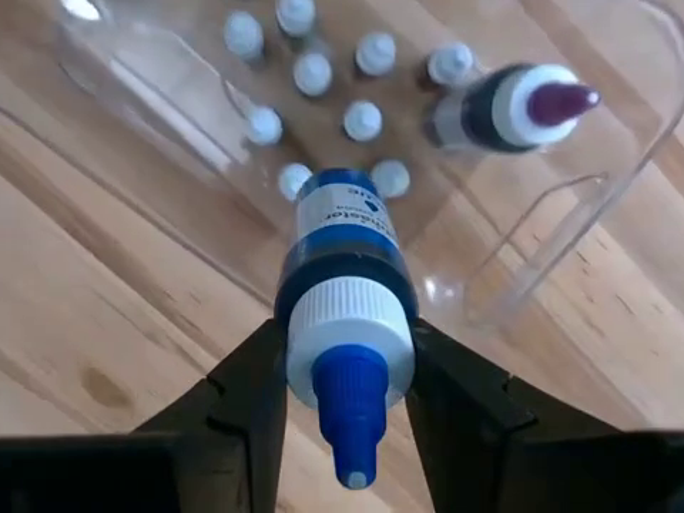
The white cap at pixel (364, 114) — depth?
0.219 meters
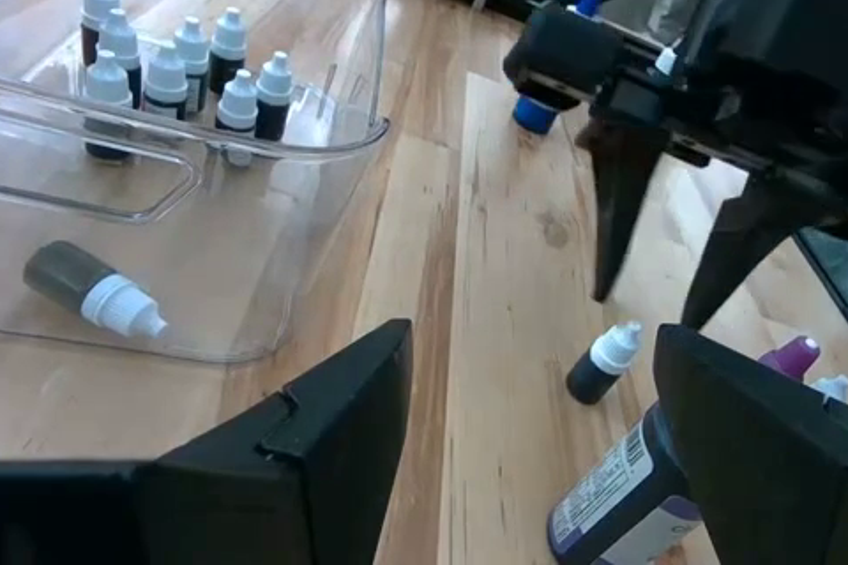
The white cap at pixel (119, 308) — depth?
0.191 meters
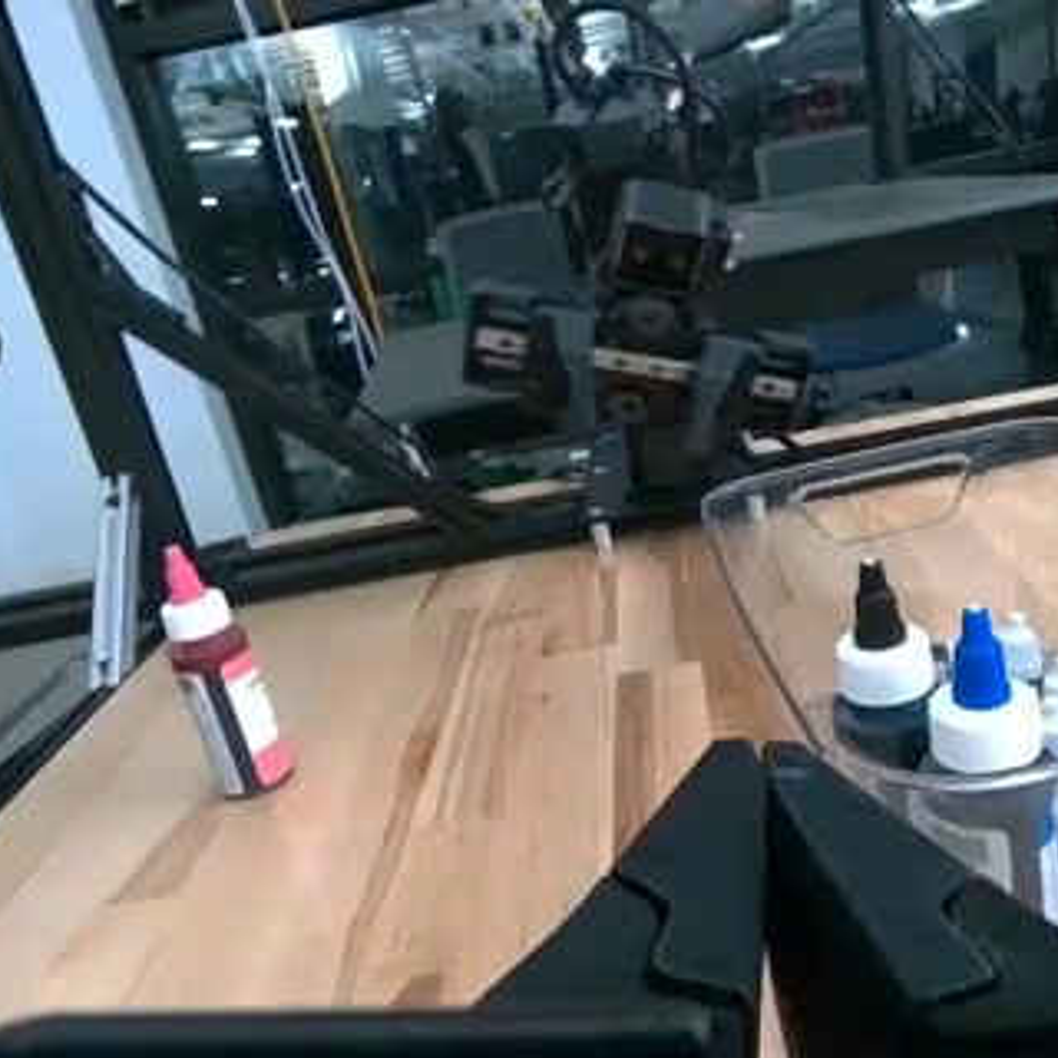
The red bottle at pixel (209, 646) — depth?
0.477 meters
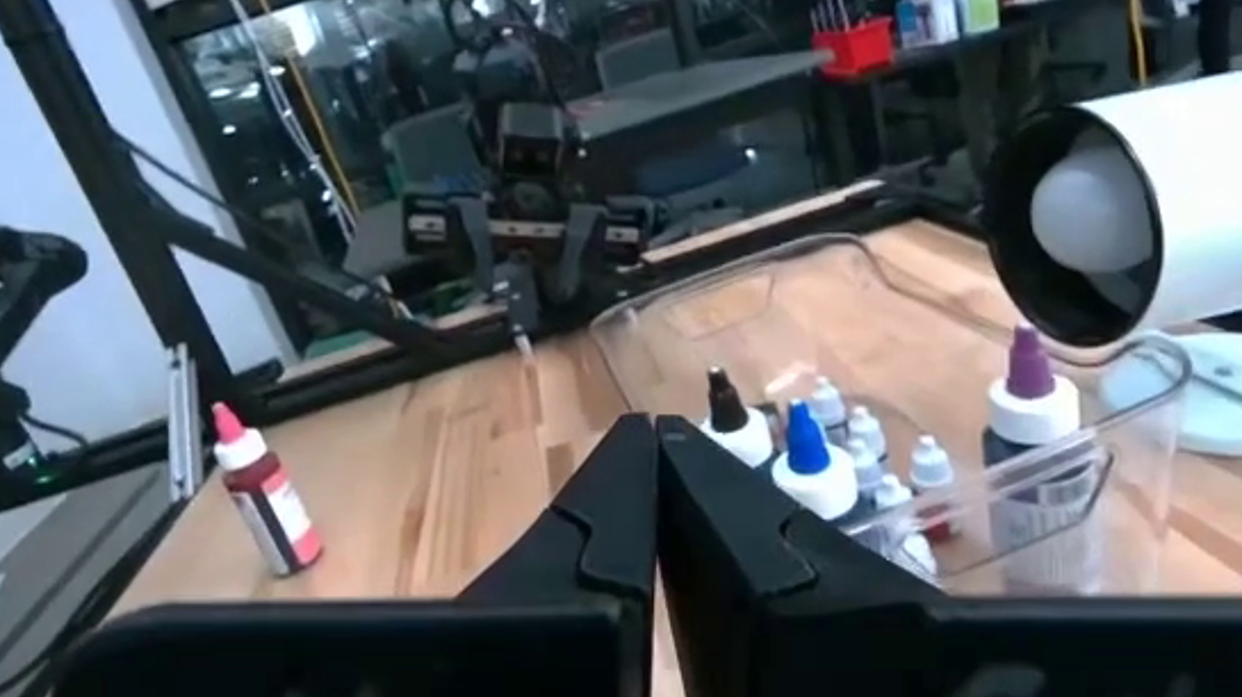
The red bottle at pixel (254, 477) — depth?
0.455 meters
